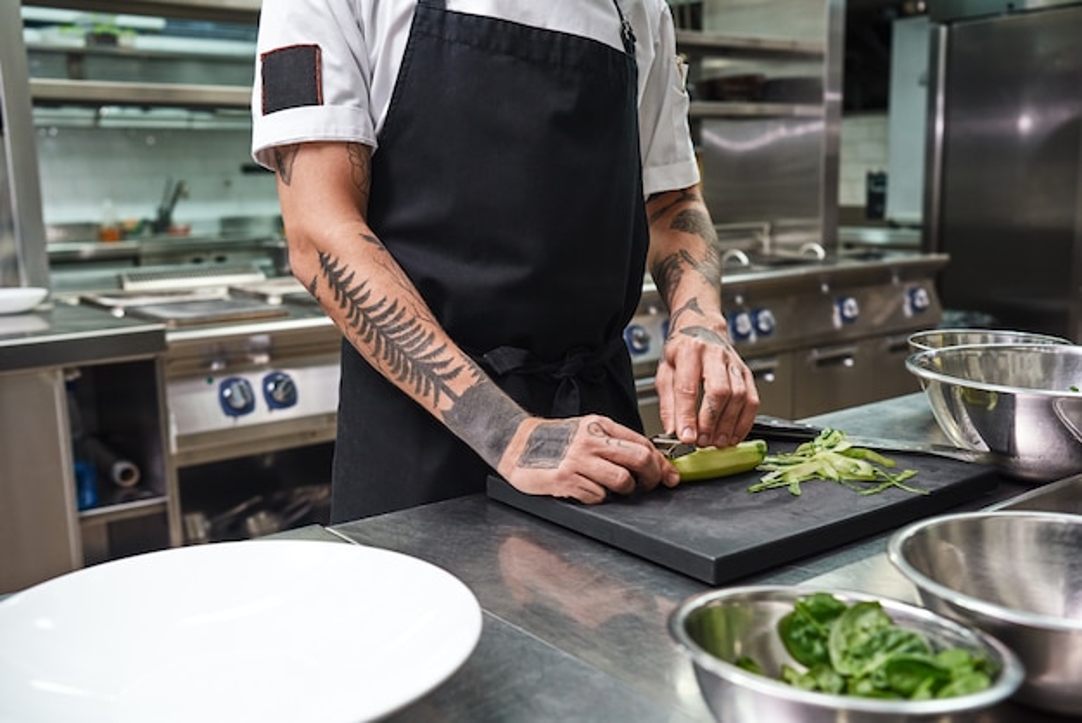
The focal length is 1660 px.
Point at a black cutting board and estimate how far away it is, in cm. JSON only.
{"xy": [754, 521], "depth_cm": 183.7}
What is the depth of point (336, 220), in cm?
207.6
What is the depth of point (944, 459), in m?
2.034
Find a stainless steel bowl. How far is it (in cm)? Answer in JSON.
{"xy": [977, 338], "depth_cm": 237.0}
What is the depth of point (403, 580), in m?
1.647
